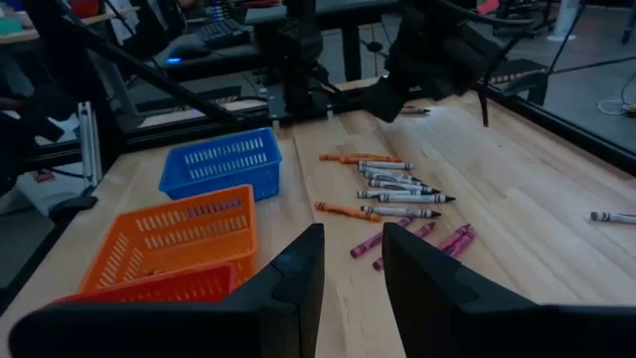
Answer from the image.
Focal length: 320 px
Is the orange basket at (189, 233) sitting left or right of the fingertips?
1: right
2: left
2
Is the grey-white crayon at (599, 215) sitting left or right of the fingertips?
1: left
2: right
2
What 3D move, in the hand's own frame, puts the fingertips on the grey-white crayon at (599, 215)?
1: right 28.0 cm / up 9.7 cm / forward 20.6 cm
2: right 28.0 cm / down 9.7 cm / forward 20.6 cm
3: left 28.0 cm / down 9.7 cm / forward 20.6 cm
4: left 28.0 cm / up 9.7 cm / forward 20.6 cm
2
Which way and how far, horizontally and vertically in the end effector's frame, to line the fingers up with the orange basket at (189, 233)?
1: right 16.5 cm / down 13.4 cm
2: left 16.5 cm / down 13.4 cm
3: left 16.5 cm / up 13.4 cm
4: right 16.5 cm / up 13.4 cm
2
